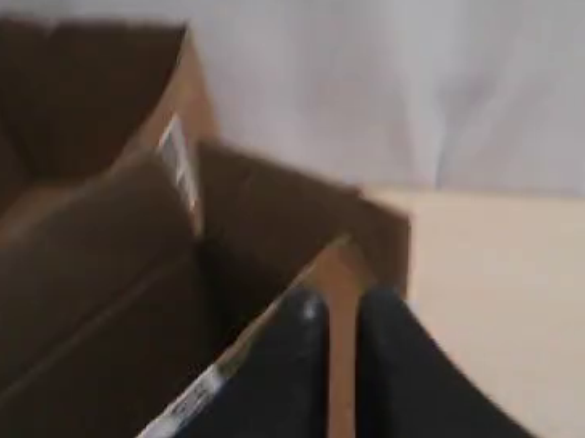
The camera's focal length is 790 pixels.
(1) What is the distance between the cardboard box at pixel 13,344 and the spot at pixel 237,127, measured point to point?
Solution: 0.364 m
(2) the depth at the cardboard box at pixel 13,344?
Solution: 0.361 m
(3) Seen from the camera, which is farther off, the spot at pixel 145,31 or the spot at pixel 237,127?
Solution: The spot at pixel 237,127
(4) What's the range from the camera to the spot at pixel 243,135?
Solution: 0.696 m
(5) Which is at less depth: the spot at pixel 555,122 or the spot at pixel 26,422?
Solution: The spot at pixel 26,422
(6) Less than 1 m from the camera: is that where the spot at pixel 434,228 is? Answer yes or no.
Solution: Yes
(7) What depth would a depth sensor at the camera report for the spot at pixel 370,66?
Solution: 0.621 m
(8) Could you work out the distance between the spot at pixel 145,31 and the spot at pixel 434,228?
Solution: 0.297 m
